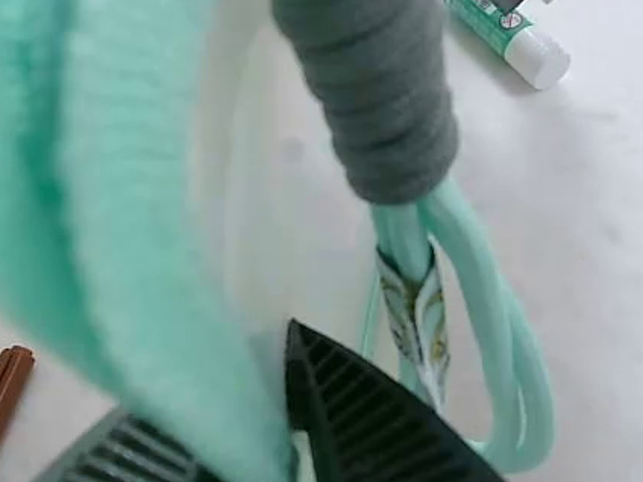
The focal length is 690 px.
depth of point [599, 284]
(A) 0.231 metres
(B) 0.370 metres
A
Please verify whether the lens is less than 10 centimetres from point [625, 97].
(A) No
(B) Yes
A
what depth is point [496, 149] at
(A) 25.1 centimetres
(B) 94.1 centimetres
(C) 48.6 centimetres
A
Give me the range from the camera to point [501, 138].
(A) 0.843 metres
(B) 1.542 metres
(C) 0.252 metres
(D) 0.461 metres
C
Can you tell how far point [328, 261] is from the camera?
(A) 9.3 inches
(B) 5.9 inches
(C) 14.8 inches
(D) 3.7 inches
A
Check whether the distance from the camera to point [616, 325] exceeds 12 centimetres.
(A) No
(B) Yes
B
